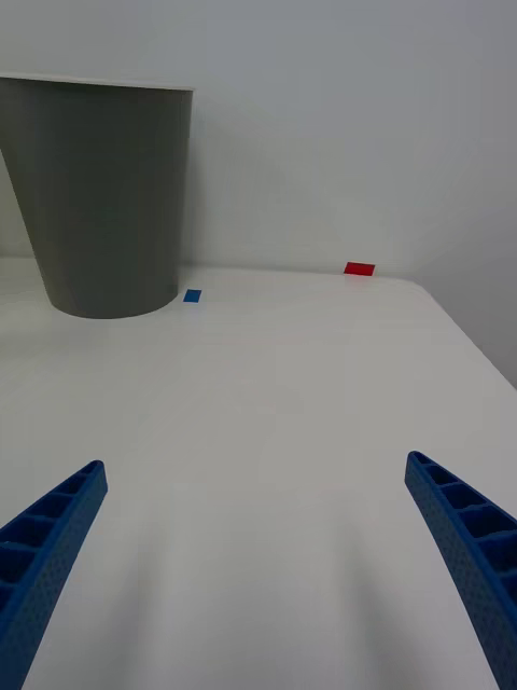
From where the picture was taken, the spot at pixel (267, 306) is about 0.527 m away.
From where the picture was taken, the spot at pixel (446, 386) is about 0.405 m away.
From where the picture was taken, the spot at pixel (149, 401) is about 0.355 m away.
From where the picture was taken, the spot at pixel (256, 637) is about 0.206 m away.
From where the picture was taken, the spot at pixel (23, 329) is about 0.440 m away.
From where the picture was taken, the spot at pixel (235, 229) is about 0.605 m away.
